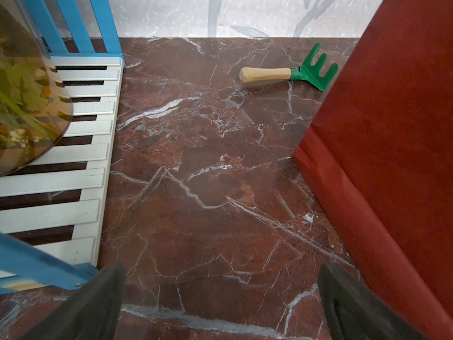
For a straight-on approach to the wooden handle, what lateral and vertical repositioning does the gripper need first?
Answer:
48 millimetres to the right, then 51 millimetres up
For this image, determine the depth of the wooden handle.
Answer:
316 millimetres
